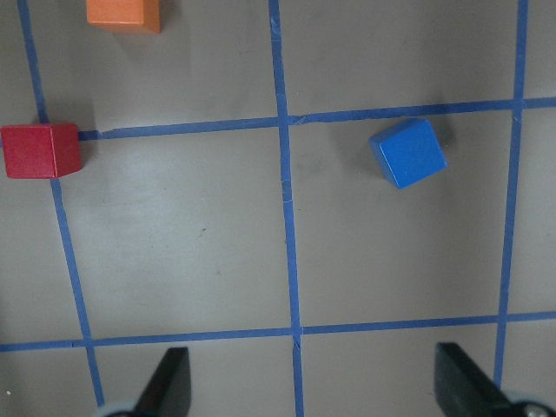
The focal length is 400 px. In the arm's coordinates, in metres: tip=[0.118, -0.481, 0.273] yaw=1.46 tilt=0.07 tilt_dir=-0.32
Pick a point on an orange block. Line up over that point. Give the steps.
Orange block: pixel (120, 16)
Spot straight below the gripper: (294, 216)
Offset right in the picture ≈ -0.147 m
Offset up in the picture ≈ 0.189 m
Picture right, in the arm's axes = (cos(yaw), sin(yaw)) = (cos(1.46), sin(1.46)) = (0.111, 0.994)
Picture up, in the arm's axes = (-sin(yaw), cos(yaw)) = (-0.994, 0.111)
Move = offset right * picture right + offset up * picture up = -0.147 * (0.111, 0.994) + 0.189 * (-0.994, 0.111) = (-0.204, -0.125) m
Target = tip + move = (0.118, -0.481) + (-0.204, -0.125) = (-0.086, -0.606) m
Distance to move = sqrt((-0.204)^2 + (-0.125)^2) = 0.239 m
Lined up before moving (within 0.02 m)? 0.239 >= 0.02, so no
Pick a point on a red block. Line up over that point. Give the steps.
Red block: pixel (39, 151)
Spot straight below the gripper: (294, 216)
Offset right in the picture ≈ -0.236 m
Offset up in the picture ≈ 0.077 m
Picture right, in the arm's axes = (cos(yaw), sin(yaw)) = (cos(1.46), sin(1.46)) = (0.111, 0.994)
Picture up, in the arm's axes = (-sin(yaw), cos(yaw)) = (-0.994, 0.111)
Move = offset right * picture right + offset up * picture up = -0.236 * (0.111, 0.994) + 0.077 * (-0.994, 0.111) = (-0.103, -0.226) m
Target = tip + move = (0.118, -0.481) + (-0.103, -0.226) = (0.015, -0.707) m
Distance to move = sqrt((-0.103)^2 + (-0.226)^2) = 0.248 m
Lined up before moving (within 0.02 m)? 0.248 >= 0.02, so no
